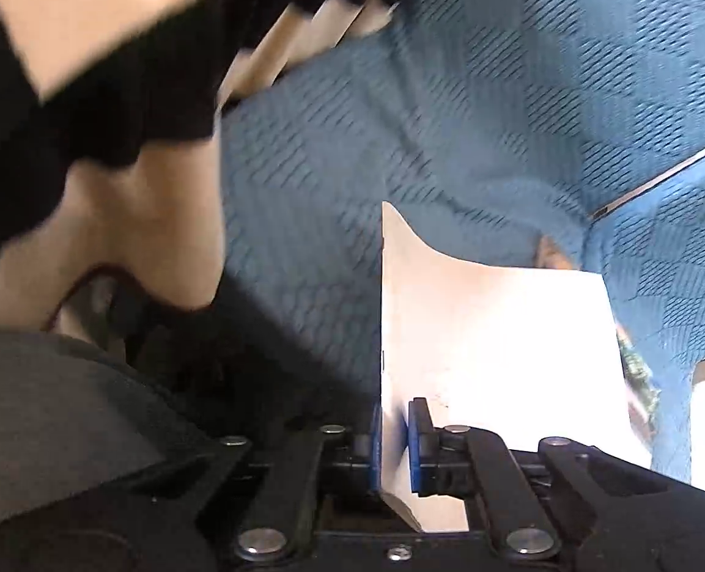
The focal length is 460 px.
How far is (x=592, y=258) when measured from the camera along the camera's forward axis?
52.2 centimetres

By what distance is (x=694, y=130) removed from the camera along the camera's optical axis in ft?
1.380

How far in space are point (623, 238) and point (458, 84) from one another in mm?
290

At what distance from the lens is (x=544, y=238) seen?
464 mm

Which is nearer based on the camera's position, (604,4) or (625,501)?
(625,501)

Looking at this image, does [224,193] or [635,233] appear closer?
[224,193]

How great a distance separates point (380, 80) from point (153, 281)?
28.1 cm

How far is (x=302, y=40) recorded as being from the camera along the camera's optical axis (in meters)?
0.286

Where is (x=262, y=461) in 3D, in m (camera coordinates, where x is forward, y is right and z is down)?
(0.090, -0.019, 0.036)

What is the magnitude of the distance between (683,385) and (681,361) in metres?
0.041

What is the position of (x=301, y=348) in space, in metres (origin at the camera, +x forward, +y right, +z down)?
(0.264, -0.029, 0.036)

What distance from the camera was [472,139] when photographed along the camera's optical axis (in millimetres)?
453

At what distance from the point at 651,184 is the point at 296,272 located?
1.551 ft

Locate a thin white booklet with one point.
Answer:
(499, 335)

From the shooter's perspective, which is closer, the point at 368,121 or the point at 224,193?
the point at 224,193

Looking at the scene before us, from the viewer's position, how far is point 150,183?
18.4 cm

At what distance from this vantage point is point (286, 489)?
0.246ft

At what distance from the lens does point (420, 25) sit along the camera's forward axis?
17.71 inches

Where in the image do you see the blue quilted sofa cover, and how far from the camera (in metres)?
(463,115), 0.459 metres
